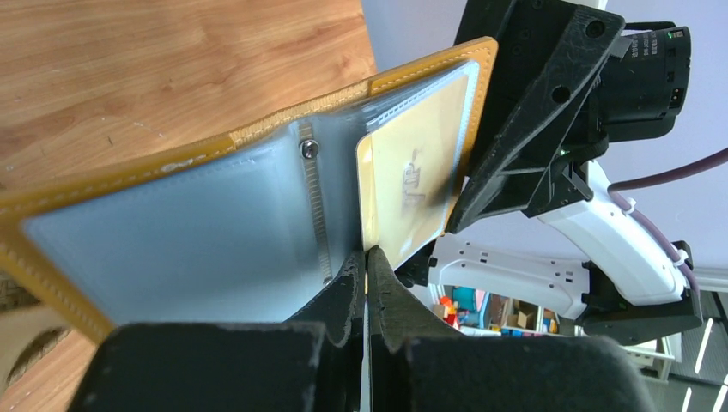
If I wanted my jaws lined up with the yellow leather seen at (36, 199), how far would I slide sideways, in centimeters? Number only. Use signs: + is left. +7.1
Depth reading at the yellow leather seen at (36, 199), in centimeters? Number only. 7.9
